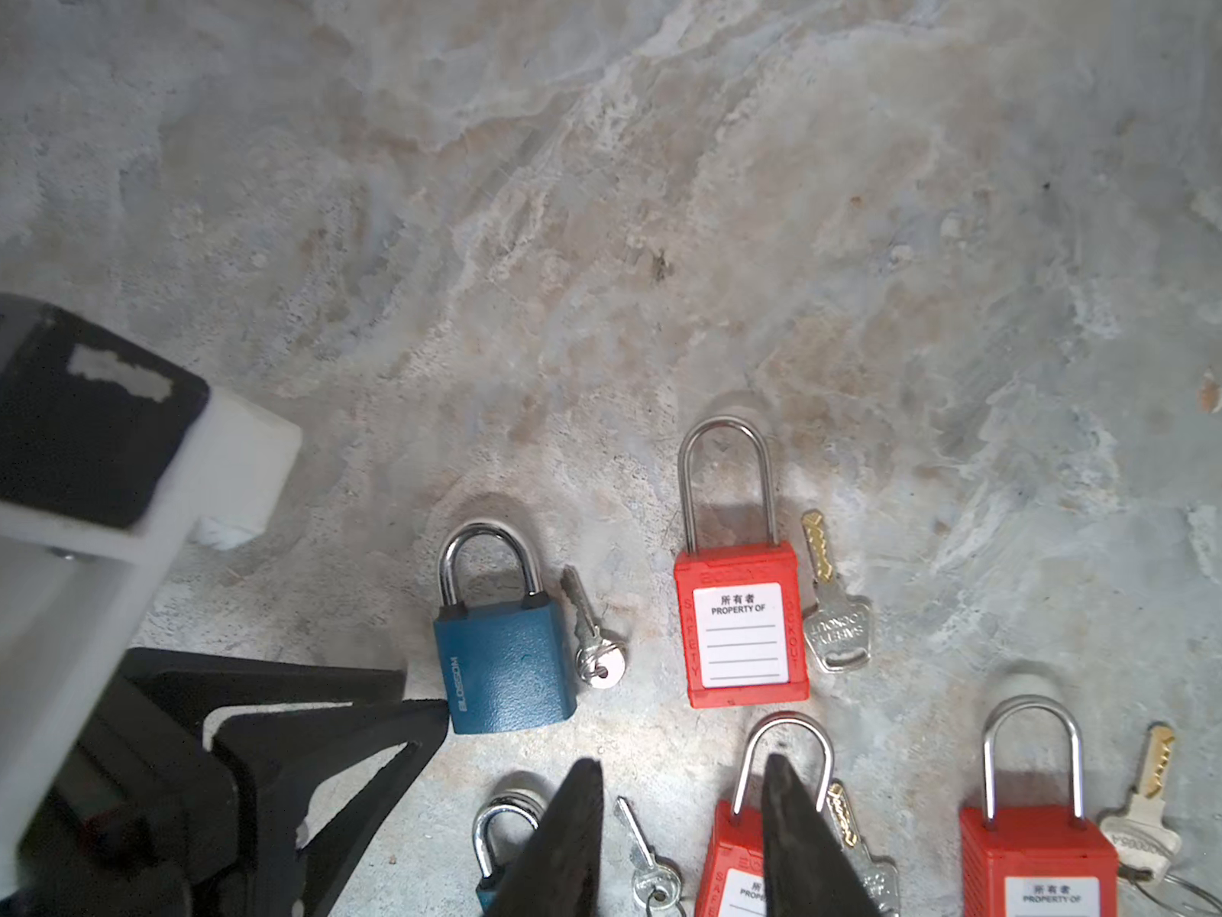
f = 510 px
the blue padlock near (499, 644) camera distance - 7.0 inches
range to the key near (835, 625) - 7.0 inches
the big red padlock near (1039, 861) distance from the blue padlock near (499, 644) - 7.2 inches
the big red padlock near (1039, 861) depth from viewpoint - 6.3 inches
camera range to the shackle near (708, 425) - 6.5 inches
